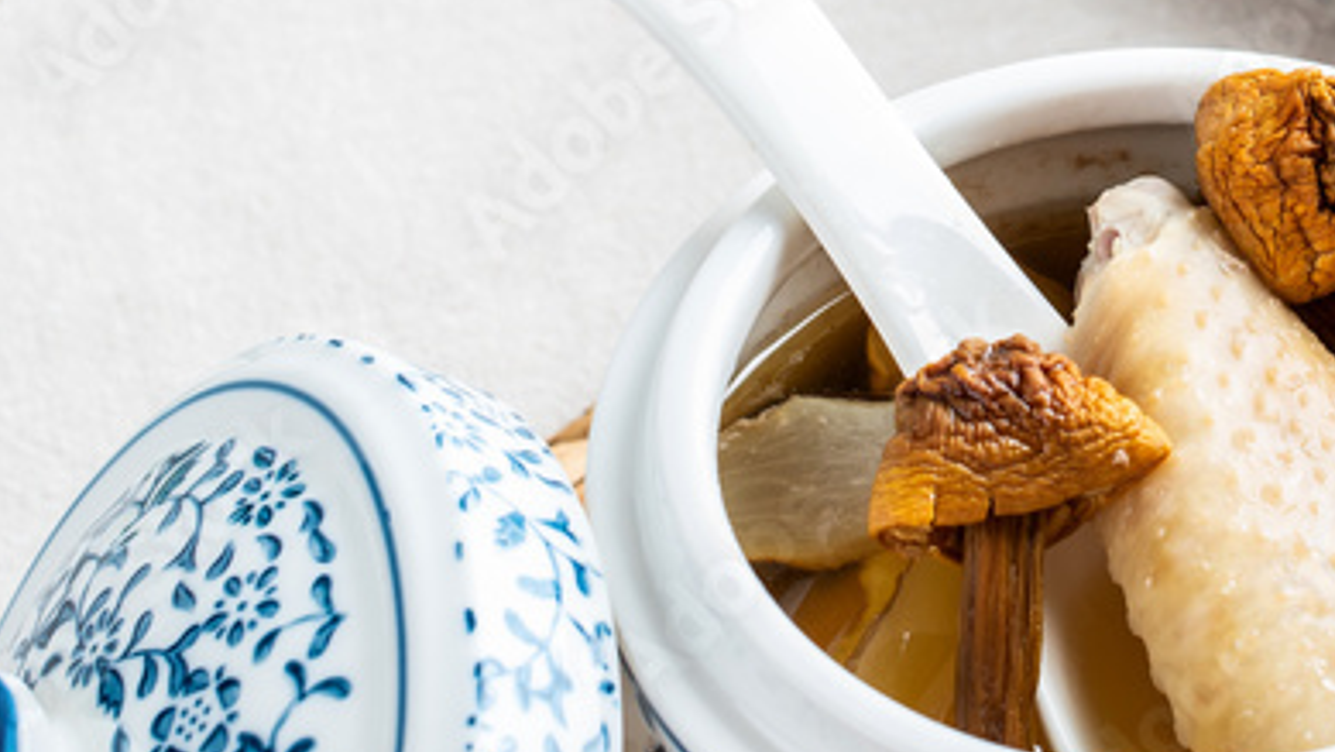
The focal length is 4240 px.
longest extent of the dried mushroom cap near (1003, 444) - 2.4 cm.
3D distance between the matsutake mushroom near (1329, 255) and the dried mushroom cap near (1003, 444) - 4.0 cm.
